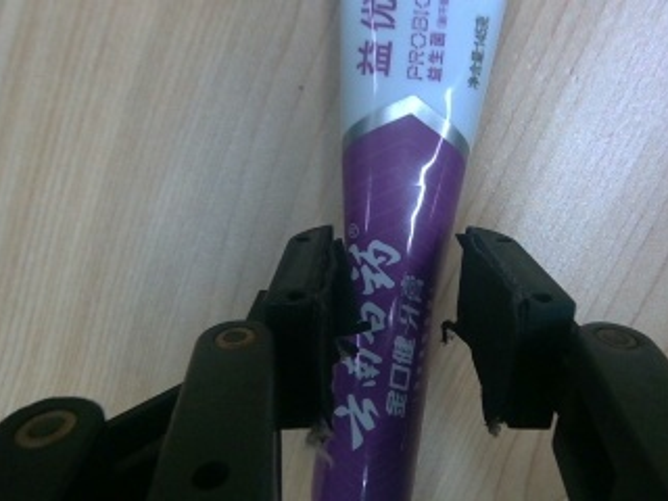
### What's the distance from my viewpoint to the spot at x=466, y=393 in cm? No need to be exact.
~14 centimetres

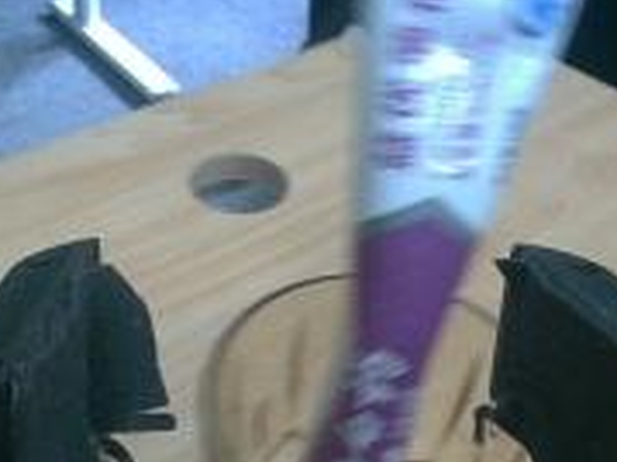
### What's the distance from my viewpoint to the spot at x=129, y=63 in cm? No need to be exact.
~158 centimetres

